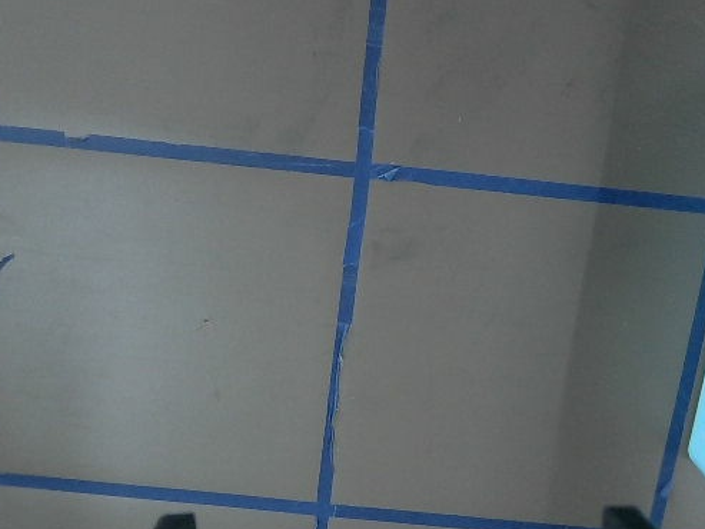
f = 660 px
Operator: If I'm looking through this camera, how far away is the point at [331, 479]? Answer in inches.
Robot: Around 18.3 inches.
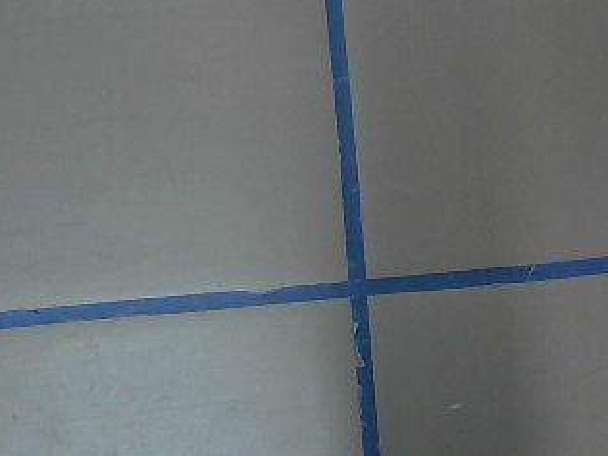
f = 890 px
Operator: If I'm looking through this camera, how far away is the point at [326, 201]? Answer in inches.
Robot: Around 20.4 inches.
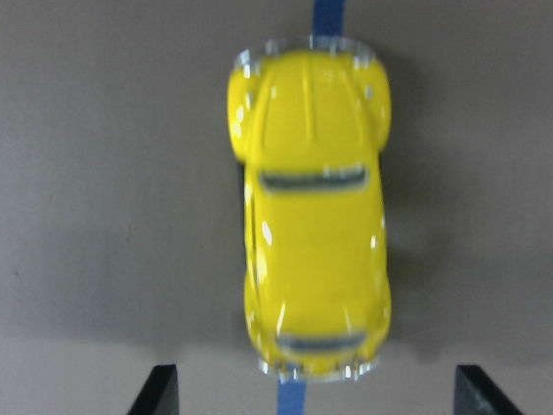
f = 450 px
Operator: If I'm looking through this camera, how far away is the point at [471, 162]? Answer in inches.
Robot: Around 6.0 inches.
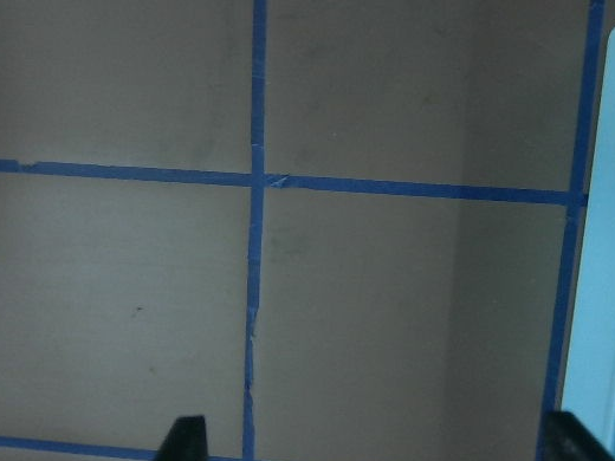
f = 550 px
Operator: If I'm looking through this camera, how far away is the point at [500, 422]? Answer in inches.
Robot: Around 17.1 inches.
